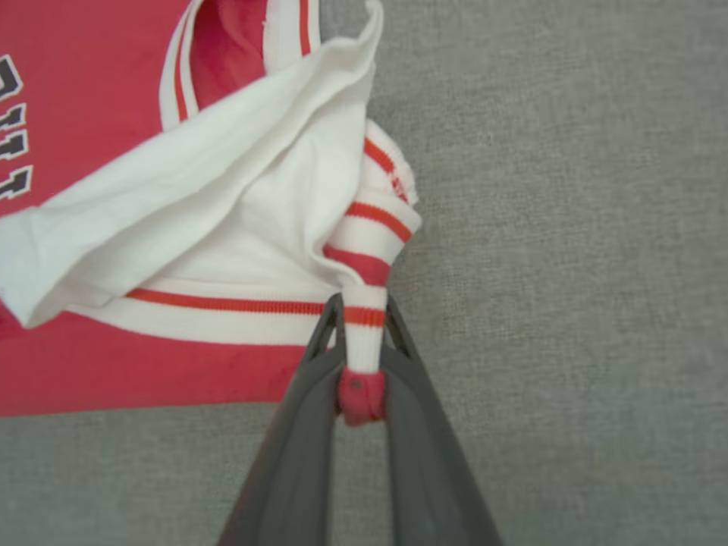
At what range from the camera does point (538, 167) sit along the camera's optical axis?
0.437 feet

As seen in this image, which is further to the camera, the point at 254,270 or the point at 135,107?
the point at 135,107

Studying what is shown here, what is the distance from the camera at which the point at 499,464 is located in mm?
124

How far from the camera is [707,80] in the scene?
135mm

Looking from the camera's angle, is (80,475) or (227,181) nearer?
(227,181)

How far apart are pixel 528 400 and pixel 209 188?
4.79 inches

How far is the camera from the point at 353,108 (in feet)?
0.364

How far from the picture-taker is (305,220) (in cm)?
10.6

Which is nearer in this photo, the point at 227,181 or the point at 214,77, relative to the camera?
the point at 227,181

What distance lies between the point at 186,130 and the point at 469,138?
0.312ft

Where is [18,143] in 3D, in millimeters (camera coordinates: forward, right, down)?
(145, -145, -55)

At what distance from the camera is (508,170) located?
134mm

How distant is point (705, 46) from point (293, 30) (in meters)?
0.153

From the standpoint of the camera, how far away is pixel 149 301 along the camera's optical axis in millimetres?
123

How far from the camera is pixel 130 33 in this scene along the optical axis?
0.145m

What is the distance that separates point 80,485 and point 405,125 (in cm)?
18.7

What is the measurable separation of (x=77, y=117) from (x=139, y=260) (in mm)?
80

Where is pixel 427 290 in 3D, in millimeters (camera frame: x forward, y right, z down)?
(131, 22, 6)

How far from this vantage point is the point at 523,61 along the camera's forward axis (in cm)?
14.0

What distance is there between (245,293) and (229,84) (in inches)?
3.09

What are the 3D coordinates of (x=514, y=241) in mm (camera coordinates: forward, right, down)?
(130, 51, -11)
